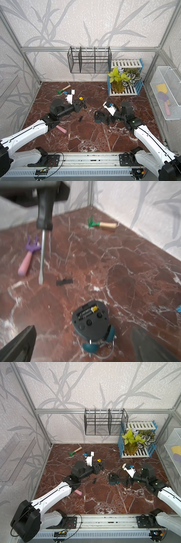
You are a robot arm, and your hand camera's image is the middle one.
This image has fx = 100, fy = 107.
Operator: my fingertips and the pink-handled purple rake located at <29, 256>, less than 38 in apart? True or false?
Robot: true
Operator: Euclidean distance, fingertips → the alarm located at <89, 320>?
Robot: 6 in away.
